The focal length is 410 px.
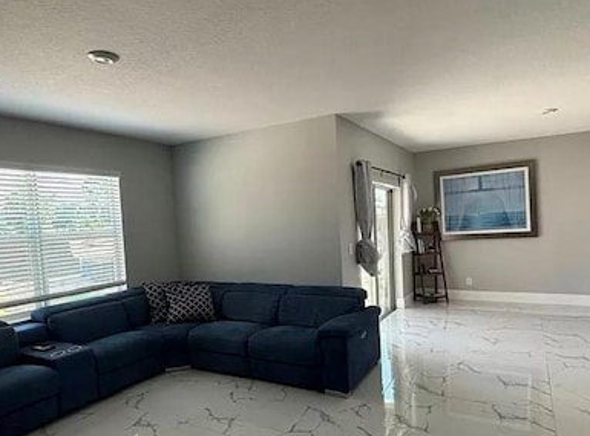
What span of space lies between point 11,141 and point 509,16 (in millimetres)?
4109

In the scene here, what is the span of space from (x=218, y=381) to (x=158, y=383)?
1.87ft

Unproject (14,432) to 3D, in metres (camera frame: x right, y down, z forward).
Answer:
(-1.96, 1.50, 2.77)

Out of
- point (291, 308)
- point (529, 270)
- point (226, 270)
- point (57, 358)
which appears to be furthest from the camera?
point (529, 270)

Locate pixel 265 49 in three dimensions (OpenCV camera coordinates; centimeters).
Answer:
(-18, -105, 270)

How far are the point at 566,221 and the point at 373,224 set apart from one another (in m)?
3.27

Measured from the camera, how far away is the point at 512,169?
6.32 metres

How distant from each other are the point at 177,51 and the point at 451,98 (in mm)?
2568

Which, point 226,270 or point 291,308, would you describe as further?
point 226,270

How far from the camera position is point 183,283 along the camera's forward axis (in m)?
4.87

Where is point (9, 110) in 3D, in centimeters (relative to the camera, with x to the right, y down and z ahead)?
(-249, -92, 370)

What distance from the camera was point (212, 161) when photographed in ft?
16.9

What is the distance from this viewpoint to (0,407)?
268cm

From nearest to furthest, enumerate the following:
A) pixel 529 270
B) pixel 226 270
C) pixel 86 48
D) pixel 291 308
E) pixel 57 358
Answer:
pixel 86 48, pixel 57 358, pixel 291 308, pixel 226 270, pixel 529 270

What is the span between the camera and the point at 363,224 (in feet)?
15.4

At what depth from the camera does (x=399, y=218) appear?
6374mm

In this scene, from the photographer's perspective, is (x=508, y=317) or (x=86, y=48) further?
(x=508, y=317)

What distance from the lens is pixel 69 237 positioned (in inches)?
170

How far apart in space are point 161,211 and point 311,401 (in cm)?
322

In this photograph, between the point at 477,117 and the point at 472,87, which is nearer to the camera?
the point at 472,87

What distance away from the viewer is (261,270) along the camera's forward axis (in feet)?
15.8

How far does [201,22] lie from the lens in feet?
7.63

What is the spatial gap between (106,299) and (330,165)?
2.72 meters
